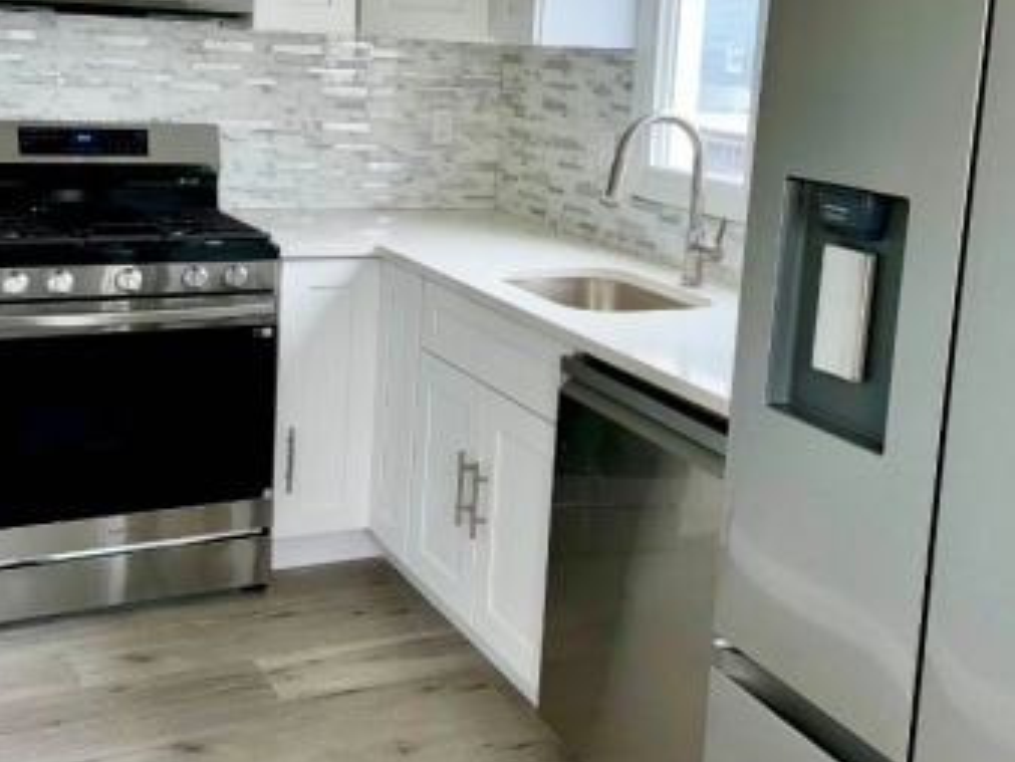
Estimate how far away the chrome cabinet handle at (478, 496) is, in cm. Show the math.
Edges: (475, 461), (475, 540)
Physical size ≈ 17.1 cm
Size in pixels = 540 - 461 = 79 px
Focal length ≈ 1440 px
Depth = focal length · physical size / size in pixels = 1440 · 17.1 / 79 = 311.7 cm
